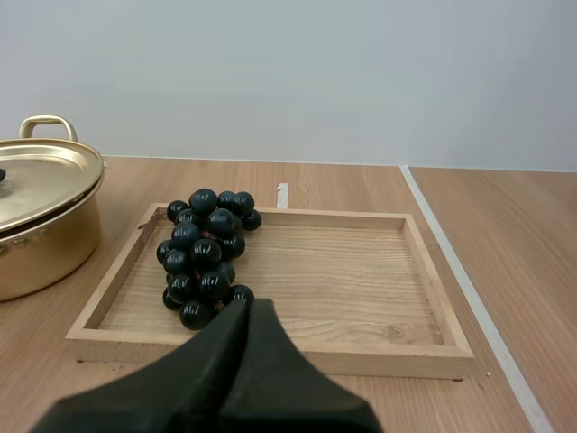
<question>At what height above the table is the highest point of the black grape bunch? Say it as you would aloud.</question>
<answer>six centimetres</answer>
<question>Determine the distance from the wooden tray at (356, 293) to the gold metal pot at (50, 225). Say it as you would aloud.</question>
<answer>twenty-three centimetres</answer>
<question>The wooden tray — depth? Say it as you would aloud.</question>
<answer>twenty-eight centimetres</answer>
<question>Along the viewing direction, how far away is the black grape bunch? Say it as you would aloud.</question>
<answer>twenty-seven centimetres</answer>
